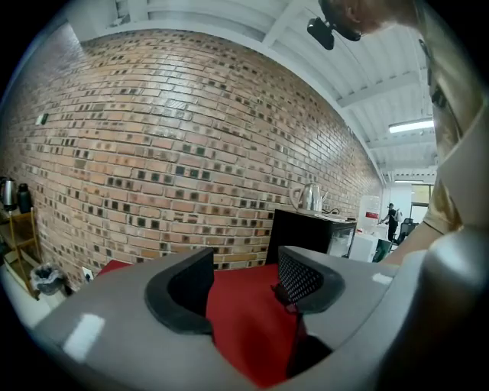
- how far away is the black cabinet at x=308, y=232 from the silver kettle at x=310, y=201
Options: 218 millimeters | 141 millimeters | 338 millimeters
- 218 millimeters
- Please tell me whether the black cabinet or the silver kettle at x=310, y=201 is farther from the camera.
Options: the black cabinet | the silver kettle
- the silver kettle
